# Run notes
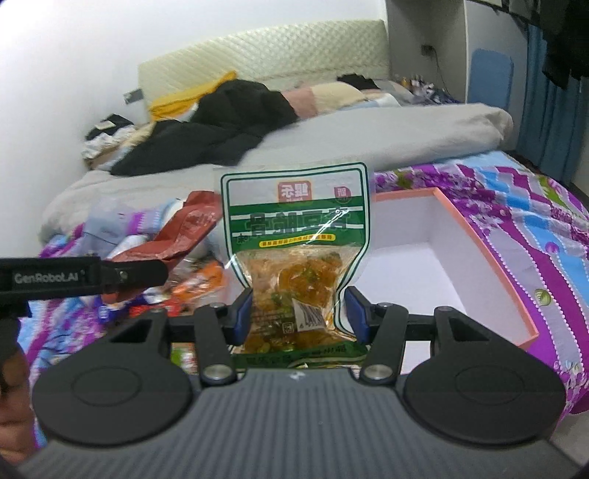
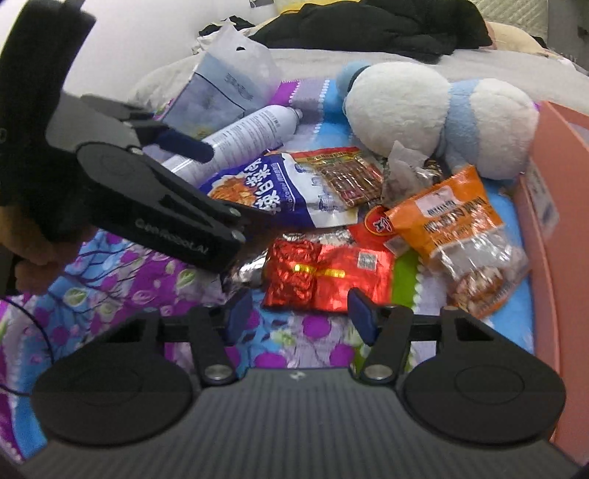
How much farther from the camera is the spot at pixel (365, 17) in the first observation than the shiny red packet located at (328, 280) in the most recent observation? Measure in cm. 132.3 cm.
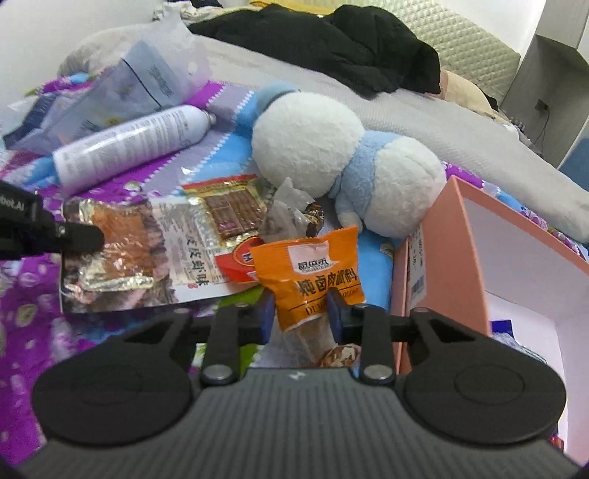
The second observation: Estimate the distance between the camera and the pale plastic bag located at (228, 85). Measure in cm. 30.0 cm.
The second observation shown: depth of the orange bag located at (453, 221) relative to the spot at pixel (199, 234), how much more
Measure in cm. 7.7 cm.
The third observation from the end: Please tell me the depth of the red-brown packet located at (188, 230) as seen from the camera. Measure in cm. 20.5 cm.
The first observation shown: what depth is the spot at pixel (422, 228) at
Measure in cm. 46.6 cm.
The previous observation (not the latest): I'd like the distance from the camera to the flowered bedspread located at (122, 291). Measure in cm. 21.5 cm.
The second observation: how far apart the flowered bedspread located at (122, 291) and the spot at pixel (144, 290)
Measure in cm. 2.9 cm.
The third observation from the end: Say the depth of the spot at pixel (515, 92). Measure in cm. 137.2 cm.
